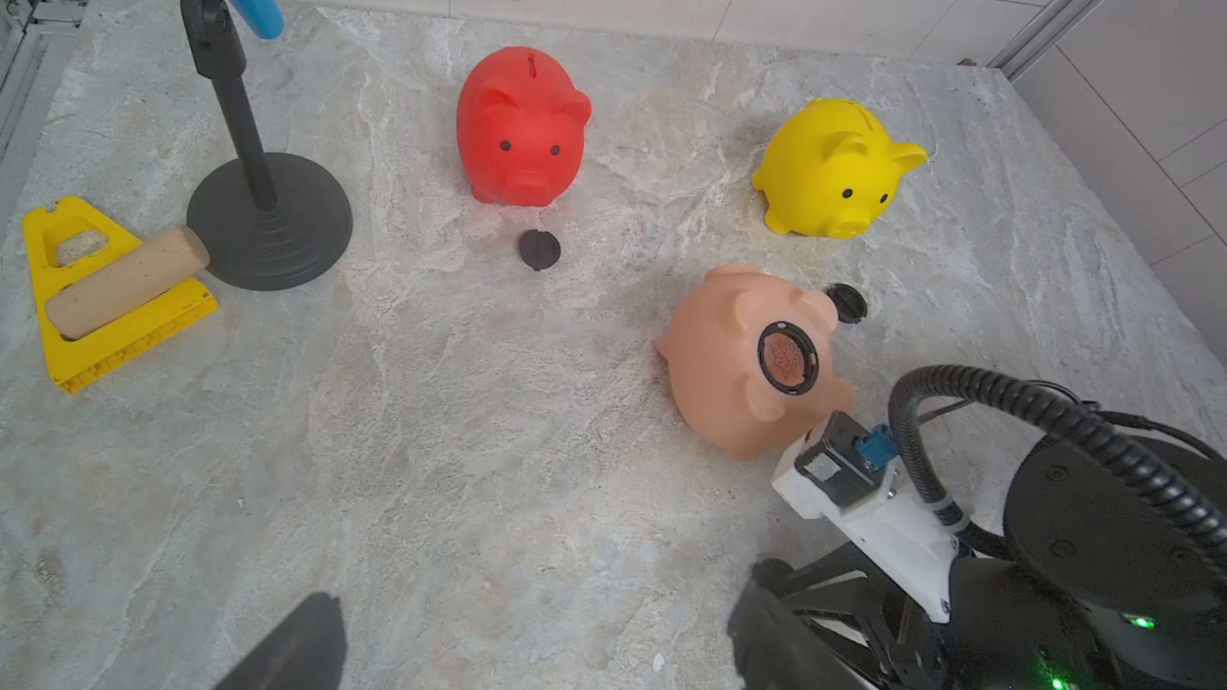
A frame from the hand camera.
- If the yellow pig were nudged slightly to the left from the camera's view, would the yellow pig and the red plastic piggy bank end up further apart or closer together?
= closer together
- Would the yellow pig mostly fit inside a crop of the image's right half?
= yes
